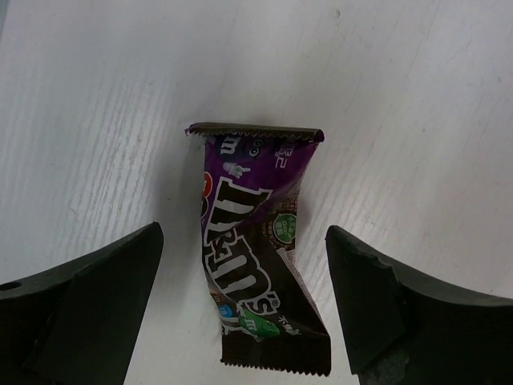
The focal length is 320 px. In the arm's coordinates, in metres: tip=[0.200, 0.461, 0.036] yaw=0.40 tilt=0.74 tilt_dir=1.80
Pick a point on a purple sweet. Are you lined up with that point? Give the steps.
Purple sweet: pixel (255, 257)
Going straight down, the gripper lands at: (243, 232)
Error right in the picture ≈ 0.004 m
Error up in the picture ≈ -0.008 m
Picture right, in the arm's axes = (cos(yaw), sin(yaw)) = (cos(0.40), sin(0.40)) = (0.921, 0.389)
Picture up, in the arm's axes = (-sin(yaw), cos(yaw)) = (-0.389, 0.921)
Move = error right · picture right + error up · picture up = 0.004 · (0.921, 0.389) + (-0.008) · (-0.389, 0.921) = (0.007, -0.006) m
Goal = tip + move = (0.200, 0.461) + (0.007, -0.006) = (0.207, 0.455) m
Length of the move = √(0.007² + (-0.006)²) = 0.009 m
Lined up (within 0.02 m)? 0.009 < 0.02, so yes
